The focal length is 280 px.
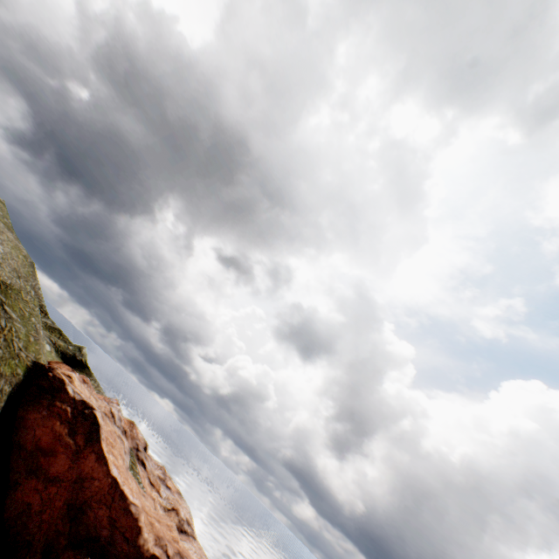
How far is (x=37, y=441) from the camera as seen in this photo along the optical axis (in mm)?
28562

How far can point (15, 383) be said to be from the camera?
29859mm

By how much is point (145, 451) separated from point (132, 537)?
1892cm

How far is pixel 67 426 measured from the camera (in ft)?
101

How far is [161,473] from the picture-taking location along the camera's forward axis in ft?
159

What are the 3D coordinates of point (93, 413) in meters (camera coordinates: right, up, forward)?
(-21.31, -15.39, 32.09)

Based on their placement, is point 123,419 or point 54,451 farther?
point 123,419

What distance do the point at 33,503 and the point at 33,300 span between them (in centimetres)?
2415

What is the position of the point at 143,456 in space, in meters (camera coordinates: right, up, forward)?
(-22.49, -29.29, 46.28)

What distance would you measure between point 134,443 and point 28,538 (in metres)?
22.3

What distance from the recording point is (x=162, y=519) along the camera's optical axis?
37844mm

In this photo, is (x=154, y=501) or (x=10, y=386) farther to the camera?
(x=154, y=501)

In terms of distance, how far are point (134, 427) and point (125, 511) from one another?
1907 cm

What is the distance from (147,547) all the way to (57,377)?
21.4 metres

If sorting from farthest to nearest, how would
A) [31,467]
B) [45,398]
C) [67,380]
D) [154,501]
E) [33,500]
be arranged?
[154,501], [67,380], [45,398], [31,467], [33,500]

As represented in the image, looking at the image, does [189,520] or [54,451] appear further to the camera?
[189,520]

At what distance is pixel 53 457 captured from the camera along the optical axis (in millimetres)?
28516

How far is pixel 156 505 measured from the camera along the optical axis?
140 feet

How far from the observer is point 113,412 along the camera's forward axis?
41750mm

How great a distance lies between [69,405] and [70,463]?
6.07 m

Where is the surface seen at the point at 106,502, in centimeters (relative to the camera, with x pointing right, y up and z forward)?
(-1800, -2329, 2917)

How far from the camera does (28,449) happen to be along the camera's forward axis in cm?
2808

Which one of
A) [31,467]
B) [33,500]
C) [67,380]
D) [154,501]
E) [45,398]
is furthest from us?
[154,501]
